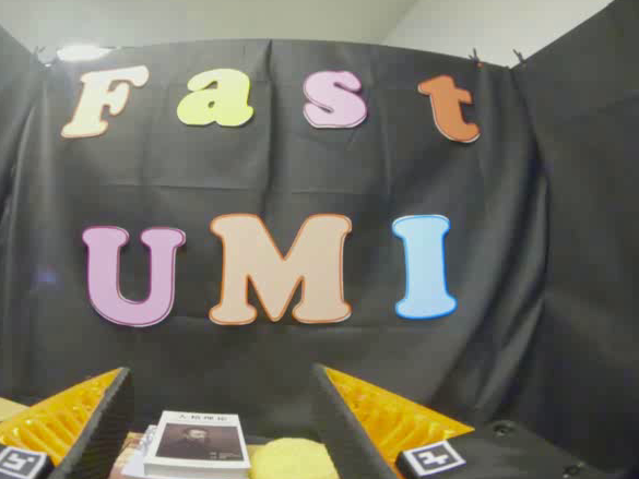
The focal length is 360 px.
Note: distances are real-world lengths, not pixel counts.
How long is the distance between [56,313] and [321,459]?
84.1cm

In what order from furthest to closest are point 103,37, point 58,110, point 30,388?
point 103,37
point 58,110
point 30,388

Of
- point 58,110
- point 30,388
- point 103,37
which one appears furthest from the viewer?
point 103,37

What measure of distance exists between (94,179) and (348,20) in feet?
8.647

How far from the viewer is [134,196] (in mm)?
912

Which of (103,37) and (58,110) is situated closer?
(58,110)

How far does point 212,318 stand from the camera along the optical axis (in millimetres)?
866

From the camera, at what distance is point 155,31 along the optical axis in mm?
2146

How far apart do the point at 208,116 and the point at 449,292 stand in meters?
0.911

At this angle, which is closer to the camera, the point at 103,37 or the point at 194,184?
the point at 194,184

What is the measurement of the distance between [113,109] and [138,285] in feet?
2.224

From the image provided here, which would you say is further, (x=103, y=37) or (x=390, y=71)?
(x=103, y=37)

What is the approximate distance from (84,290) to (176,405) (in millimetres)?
456

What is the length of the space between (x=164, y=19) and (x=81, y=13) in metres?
0.667

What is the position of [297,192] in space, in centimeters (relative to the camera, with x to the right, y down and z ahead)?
(-5.6, -14.5, 96.0)

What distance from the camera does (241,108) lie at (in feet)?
3.299

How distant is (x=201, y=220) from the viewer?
3.009 feet

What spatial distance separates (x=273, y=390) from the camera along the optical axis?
84.8cm

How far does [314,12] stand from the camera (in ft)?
7.667

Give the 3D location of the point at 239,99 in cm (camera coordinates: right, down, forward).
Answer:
(-22.6, -49.7, 101.2)

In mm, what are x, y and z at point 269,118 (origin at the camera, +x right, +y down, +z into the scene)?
(-135, -413, 1004)

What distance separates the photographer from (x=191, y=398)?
2.681 ft

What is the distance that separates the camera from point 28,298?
783 mm
